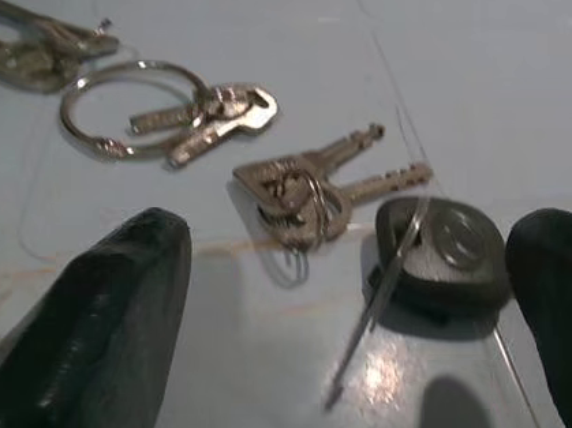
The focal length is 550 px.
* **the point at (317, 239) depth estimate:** 13.2 cm
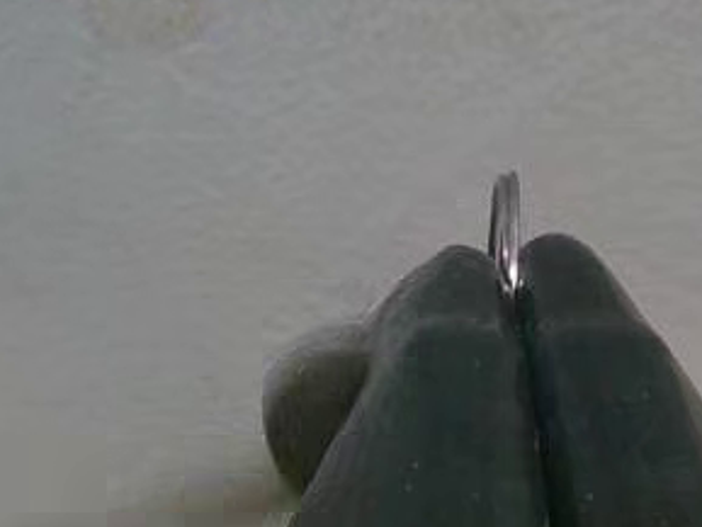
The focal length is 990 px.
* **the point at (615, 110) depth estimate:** 26.1 cm
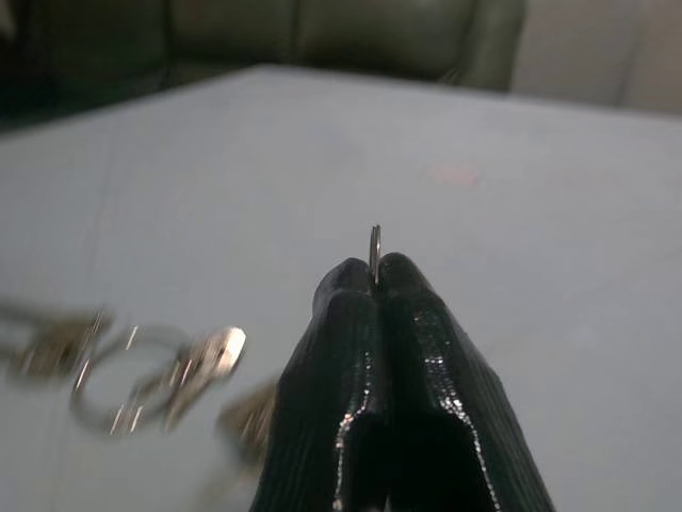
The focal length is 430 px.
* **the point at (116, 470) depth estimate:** 12.8 cm
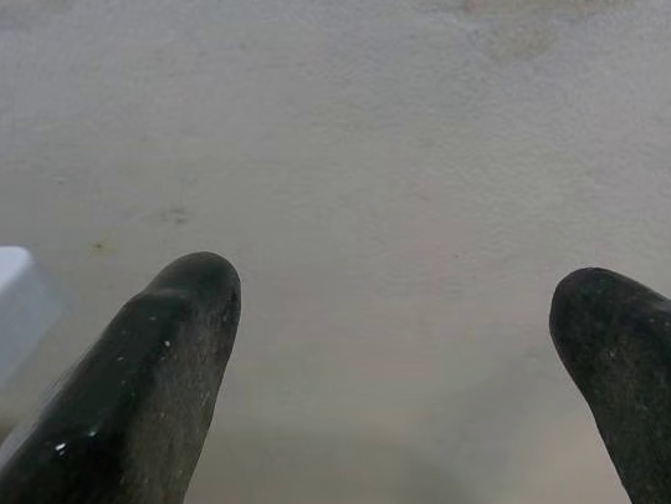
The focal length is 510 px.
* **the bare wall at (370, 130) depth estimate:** 31.4 cm
